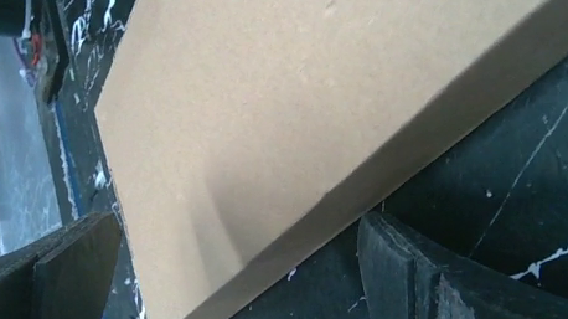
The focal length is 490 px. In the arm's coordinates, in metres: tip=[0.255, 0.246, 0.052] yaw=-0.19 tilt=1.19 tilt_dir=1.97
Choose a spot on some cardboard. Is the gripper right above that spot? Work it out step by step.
Cardboard: pixel (337, 17)
Where the gripper would land: (246, 220)
Offset right in the image ~ 0.042 m
Offset up in the image ~ 0.052 m
Image right, in the arm's axes = (cos(yaw), sin(yaw)) = (cos(-0.19), sin(-0.19)) = (0.982, -0.189)
Image up, in the arm's axes = (-sin(yaw), cos(yaw)) = (0.189, 0.982)
Move = offset right * image right + offset up * image up = 0.042 * (0.982, -0.189) + 0.052 * (0.189, 0.982) = (0.051, 0.043) m
Target = tip + move = (0.255, 0.246) + (0.051, 0.043) = (0.306, 0.289) m
Distance to move = sqrt(0.051**2 + 0.043**2) = 0.067 m
Lined up (within 0.02 m)? 0.067 >= 0.02, so no
